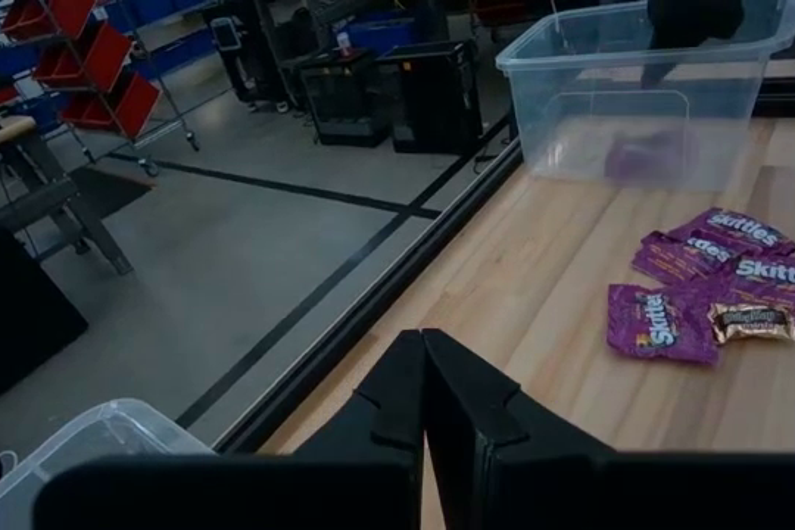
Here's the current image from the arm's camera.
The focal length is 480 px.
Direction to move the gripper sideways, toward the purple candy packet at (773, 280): right.
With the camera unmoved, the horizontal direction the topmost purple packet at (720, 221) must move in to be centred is left.
